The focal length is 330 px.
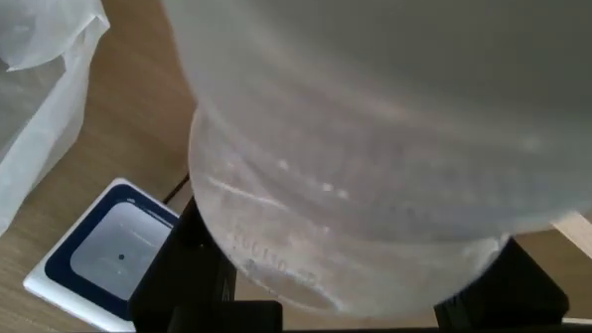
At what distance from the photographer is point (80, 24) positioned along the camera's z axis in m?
0.316

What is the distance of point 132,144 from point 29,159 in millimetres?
89

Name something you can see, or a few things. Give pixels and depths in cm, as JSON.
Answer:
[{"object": "scanner", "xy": [115, 252], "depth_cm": 28.8}]

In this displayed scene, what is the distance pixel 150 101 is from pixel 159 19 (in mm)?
110

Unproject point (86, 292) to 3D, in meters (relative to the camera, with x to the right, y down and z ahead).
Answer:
(-0.176, 0.106, 0.270)

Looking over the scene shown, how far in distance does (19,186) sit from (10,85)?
0.415ft

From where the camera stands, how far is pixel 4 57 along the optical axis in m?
0.303

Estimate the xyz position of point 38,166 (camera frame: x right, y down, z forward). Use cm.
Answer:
(-21.0, 0.0, 25.8)

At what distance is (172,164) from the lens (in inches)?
13.65

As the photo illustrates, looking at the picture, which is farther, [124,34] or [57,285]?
[124,34]

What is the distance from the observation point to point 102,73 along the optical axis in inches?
13.15

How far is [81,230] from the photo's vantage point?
0.917 feet

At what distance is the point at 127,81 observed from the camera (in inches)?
13.56

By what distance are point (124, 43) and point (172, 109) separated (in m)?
0.090

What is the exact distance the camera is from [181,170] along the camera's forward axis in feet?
1.149

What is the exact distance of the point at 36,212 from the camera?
296mm

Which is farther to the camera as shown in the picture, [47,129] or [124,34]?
[124,34]
